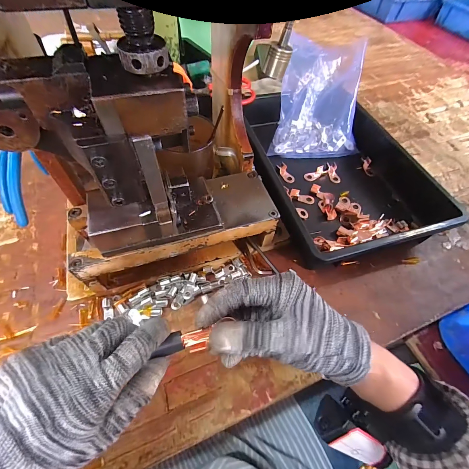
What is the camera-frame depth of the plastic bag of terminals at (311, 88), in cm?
46.9
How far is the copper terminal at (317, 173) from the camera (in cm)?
47.2
